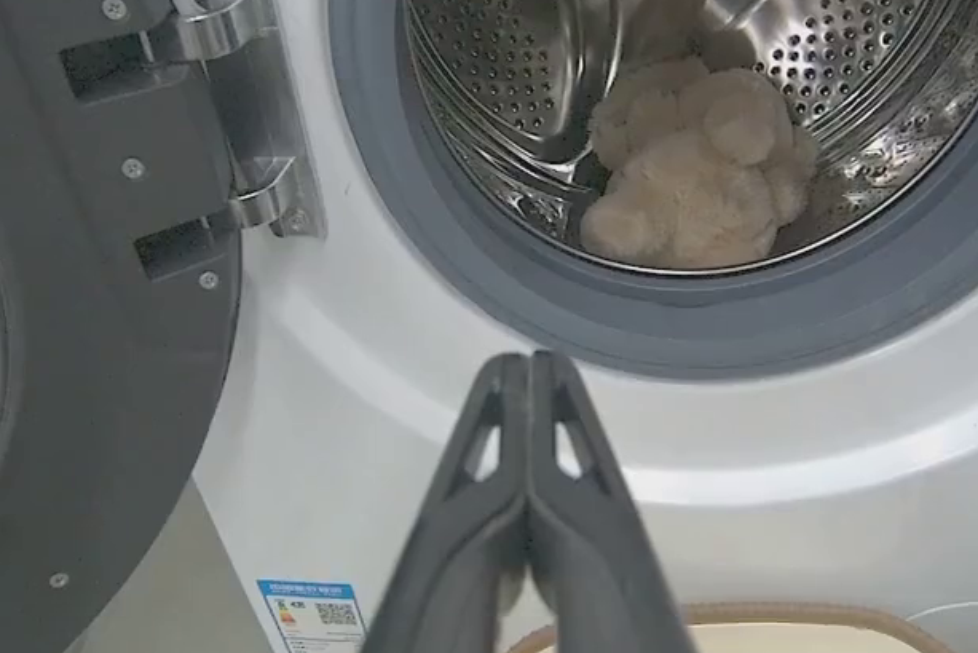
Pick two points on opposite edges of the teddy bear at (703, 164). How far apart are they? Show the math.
True span ≈ 18.6 cm
Endpoints: (597, 155), (813, 175)
Span in pixels = √((813 − 597)² + (175 − 155)²) = 217 px
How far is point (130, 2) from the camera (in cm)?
26.7
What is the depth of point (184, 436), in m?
0.35
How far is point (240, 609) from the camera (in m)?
0.68
